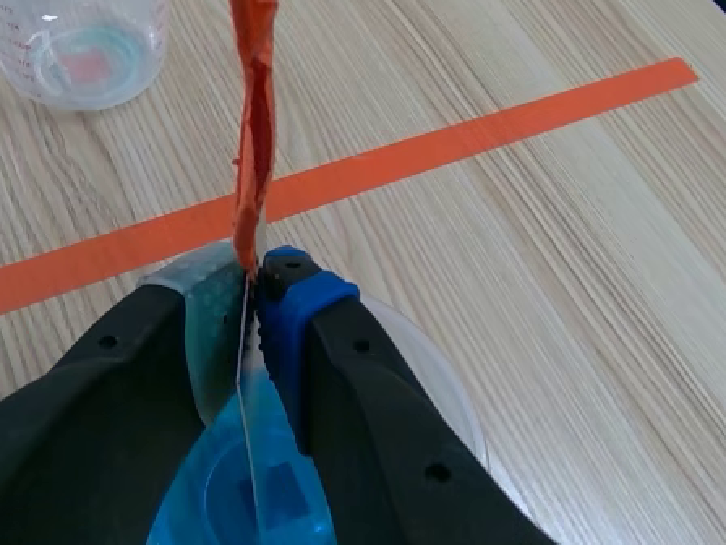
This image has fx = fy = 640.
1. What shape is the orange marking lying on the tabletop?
It is a long, straight, narrow strip.
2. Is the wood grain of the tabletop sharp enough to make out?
Yes, it's clearly visible.
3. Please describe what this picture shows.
A black two-fingered gripper holds a thin strip with an orange end over a clear container with blue in it, on a wood-grain table with an orange stripe and another clear container.
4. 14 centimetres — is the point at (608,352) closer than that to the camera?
No.
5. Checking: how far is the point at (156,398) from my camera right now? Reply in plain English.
About 9.2 centimetres.
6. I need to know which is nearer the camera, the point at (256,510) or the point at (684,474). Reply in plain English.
the point at (256,510)
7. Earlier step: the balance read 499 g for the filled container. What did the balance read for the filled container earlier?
499 g
